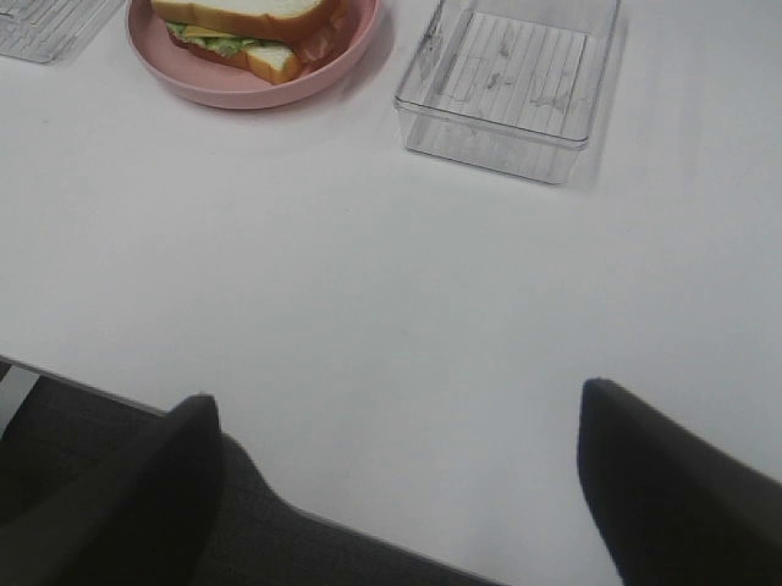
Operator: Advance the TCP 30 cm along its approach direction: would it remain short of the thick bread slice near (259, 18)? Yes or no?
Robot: yes
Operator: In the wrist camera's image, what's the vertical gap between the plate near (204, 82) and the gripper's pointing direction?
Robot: Roughly 3.8 cm up.
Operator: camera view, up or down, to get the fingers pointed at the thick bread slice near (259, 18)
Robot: Looks like up.
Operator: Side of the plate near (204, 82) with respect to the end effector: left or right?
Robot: From what I can see, left.
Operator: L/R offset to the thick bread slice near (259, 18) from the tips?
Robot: 8.9 cm left, approximately.
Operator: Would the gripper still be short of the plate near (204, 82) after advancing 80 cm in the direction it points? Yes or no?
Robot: no
